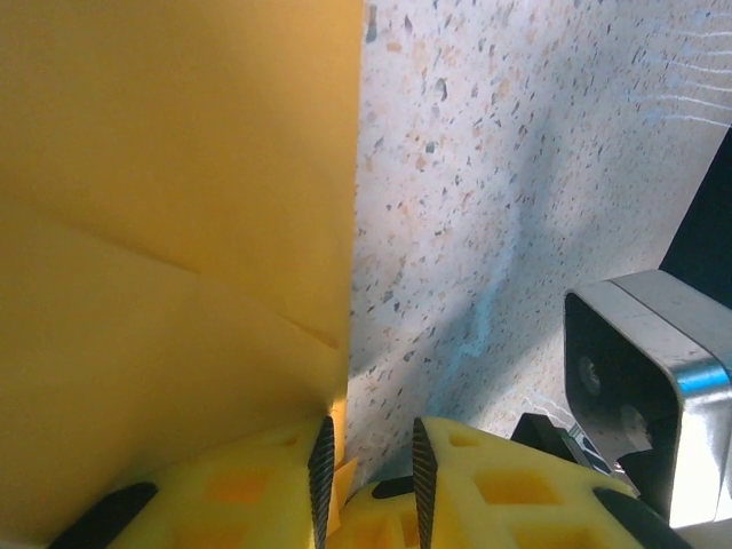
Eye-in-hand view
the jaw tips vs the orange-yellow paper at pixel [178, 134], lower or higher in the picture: Lower
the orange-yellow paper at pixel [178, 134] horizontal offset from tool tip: 0.8 inches to the left
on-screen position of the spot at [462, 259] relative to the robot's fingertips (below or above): Above
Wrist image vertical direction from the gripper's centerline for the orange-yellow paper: Up
